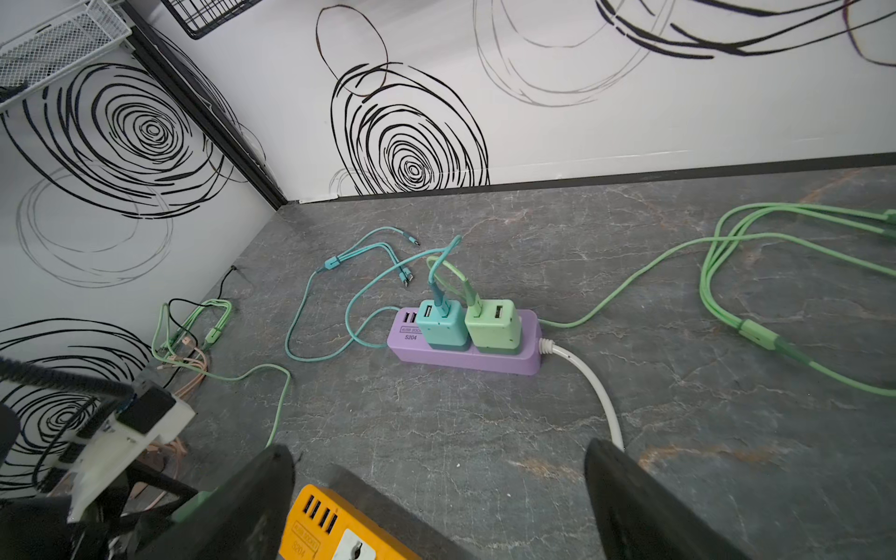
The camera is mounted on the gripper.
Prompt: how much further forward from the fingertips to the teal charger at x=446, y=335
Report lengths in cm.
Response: 17

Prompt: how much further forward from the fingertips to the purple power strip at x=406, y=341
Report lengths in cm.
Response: 21

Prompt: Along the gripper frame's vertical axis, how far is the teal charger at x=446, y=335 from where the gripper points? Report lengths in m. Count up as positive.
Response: -0.08

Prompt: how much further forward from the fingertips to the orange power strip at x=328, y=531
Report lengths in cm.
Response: 8

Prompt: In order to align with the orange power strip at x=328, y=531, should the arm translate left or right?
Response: left

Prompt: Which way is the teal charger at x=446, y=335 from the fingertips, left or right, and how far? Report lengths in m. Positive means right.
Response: +0.01

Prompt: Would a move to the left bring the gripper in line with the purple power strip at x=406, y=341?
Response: Yes.

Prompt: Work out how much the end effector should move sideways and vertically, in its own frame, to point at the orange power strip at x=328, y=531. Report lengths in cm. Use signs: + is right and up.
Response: (-9, -20)

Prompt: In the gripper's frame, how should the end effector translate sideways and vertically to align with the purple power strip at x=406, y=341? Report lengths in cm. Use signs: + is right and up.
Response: (-3, -12)

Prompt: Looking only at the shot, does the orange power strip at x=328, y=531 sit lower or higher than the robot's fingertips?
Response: Lower.

